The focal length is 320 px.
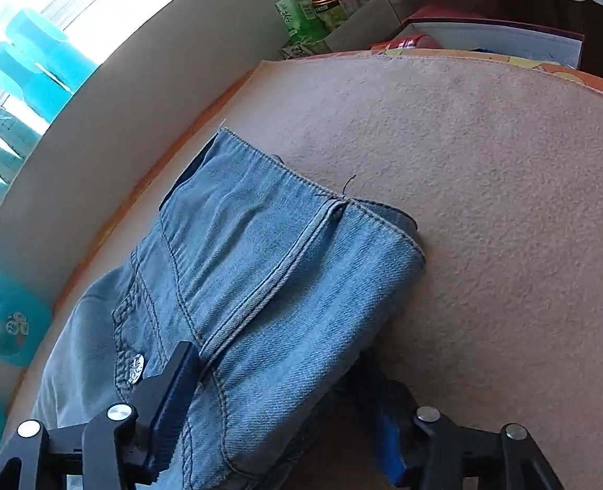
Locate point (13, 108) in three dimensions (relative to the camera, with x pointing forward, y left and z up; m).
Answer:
(0.383, 0.526, 0.279)

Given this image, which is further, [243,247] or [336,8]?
[336,8]

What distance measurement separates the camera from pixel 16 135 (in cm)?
39.8

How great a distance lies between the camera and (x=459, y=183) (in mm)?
146

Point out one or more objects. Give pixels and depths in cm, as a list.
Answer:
- jeans (268, 279): 11.6 cm
- tin (320, 13): 41.7 cm

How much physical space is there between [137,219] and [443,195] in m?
0.346

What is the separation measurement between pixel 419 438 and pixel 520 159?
13.9cm

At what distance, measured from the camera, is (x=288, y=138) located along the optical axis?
0.260 m

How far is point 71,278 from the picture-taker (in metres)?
0.432

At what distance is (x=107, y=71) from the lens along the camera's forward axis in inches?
14.23

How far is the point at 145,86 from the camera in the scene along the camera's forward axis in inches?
15.94

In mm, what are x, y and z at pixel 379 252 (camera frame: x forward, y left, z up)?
(98, -24, -2)

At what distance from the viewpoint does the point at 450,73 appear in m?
0.197

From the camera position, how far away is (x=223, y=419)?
0.092 meters

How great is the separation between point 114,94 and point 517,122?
0.486m

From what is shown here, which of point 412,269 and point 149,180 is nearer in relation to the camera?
point 412,269

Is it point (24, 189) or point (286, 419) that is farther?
point (24, 189)

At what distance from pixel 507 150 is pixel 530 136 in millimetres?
20
